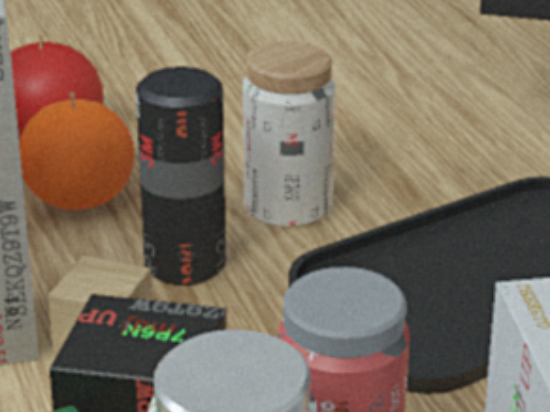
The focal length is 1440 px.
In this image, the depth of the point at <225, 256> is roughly 93.6 centimeters.
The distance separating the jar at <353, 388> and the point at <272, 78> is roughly 30.4 centimeters.
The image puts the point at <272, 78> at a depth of 92.9 centimeters.
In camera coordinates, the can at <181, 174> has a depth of 88.1 centimeters.
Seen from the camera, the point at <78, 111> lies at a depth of 98.0 centimeters.
